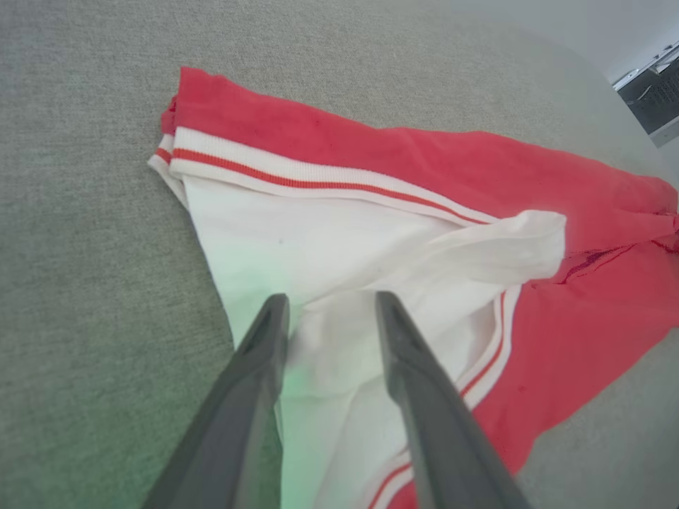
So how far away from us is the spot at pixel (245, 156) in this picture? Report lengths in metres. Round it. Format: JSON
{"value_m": 0.13}
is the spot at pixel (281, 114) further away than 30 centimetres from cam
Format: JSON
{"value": false}
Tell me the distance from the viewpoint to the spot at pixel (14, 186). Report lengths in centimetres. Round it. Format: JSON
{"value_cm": 11}
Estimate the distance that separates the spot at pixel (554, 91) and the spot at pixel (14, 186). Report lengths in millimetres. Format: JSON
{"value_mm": 404}
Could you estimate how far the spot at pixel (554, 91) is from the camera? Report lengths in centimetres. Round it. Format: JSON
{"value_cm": 32}
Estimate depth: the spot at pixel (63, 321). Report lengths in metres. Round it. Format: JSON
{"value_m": 0.10}
